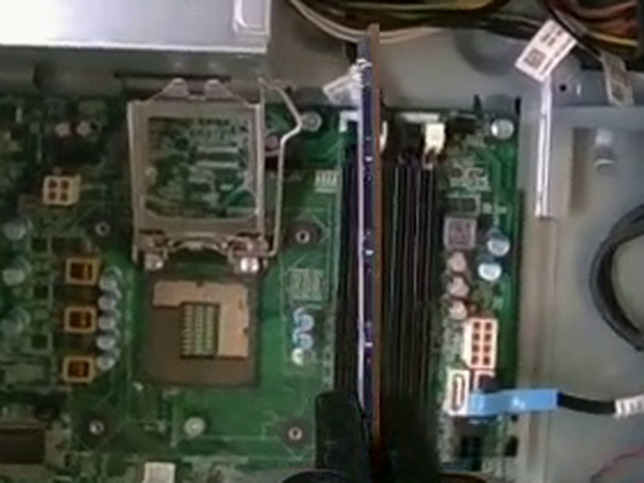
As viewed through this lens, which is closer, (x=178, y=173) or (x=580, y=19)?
(x=580, y=19)

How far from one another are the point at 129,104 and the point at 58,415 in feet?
0.402

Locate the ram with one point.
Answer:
(369, 247)

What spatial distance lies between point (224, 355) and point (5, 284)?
0.279ft

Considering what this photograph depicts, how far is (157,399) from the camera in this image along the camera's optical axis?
1.146 feet

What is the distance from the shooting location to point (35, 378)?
346 millimetres

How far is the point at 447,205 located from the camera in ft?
1.123

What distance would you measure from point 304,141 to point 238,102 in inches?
1.42

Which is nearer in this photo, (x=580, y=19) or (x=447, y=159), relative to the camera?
(x=580, y=19)

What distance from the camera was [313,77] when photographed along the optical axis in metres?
0.343

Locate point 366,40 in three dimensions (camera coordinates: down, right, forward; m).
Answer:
(-0.075, 0.017, 0.332)

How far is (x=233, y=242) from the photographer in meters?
0.338

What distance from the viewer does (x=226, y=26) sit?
0.193 m

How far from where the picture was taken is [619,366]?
369mm

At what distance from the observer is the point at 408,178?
334mm

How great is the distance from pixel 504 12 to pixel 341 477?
0.806 ft

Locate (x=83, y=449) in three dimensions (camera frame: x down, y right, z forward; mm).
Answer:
(78, -90, 351)
